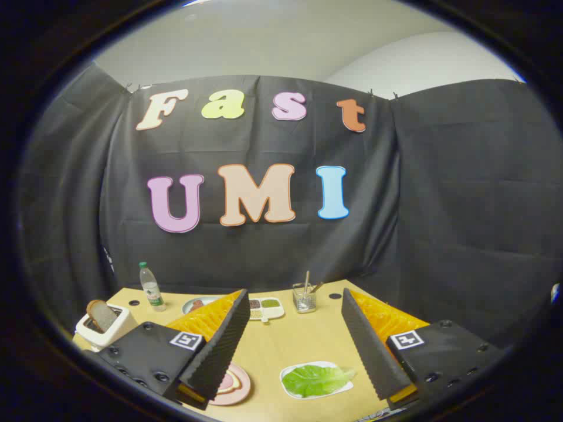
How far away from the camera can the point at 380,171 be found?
90.0 centimetres

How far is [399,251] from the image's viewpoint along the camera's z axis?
2.998 ft

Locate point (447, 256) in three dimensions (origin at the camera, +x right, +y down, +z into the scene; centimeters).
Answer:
(77.5, 24.1, 63.4)

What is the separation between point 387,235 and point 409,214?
0.608ft

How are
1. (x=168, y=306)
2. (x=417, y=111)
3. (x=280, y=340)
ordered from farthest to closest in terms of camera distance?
(x=417, y=111), (x=168, y=306), (x=280, y=340)

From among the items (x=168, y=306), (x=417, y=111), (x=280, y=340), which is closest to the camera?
(x=280, y=340)

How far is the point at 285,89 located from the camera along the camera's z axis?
32.57 inches

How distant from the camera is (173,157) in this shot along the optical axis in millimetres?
787

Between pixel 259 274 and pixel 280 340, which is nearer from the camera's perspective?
pixel 280 340

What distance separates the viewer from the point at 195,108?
0.781 metres

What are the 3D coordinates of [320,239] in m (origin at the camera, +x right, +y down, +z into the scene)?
(0.189, 0.159, 0.914)

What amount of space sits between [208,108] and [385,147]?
38.09 inches

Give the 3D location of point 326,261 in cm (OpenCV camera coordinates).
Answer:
(22.0, 28.7, 89.7)

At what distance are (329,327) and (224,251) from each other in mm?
585

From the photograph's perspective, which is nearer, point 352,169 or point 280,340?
point 280,340

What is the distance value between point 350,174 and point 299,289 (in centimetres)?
66.8

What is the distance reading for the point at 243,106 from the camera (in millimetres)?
808

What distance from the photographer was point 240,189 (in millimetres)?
840

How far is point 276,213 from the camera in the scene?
2.864 ft

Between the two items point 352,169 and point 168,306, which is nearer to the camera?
point 168,306

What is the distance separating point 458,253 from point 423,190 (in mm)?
415

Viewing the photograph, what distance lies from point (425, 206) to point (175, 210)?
4.025ft

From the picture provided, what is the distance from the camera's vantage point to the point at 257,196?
85.4 cm
